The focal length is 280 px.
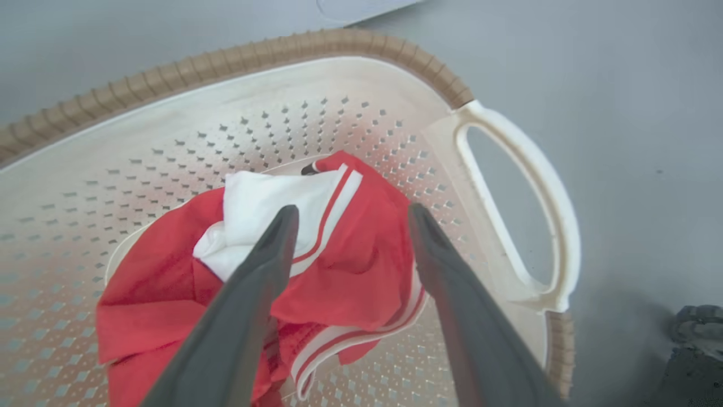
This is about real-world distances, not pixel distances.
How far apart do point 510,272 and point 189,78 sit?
21.3cm

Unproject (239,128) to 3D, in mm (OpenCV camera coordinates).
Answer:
(-73, -42, 171)

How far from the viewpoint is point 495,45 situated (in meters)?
0.321

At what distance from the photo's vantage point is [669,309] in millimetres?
343

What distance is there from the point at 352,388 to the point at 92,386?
6.90 inches

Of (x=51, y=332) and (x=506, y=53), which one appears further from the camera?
(x=506, y=53)

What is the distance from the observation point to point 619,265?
33.2 centimetres

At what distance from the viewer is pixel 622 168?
339mm

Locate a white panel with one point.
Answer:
(265, 198)

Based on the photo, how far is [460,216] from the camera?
8.33 inches

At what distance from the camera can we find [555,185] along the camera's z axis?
14.2 cm

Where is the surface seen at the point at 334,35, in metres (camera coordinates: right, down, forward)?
(-0.012, -0.078, 0.134)

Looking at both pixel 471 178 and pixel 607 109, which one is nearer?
pixel 471 178

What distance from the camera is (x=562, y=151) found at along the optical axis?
327 mm

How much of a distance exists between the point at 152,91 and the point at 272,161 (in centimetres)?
10.4

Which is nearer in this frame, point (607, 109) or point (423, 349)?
point (423, 349)

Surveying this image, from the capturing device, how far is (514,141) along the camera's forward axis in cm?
14.8

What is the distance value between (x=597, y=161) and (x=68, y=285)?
1.683 feet
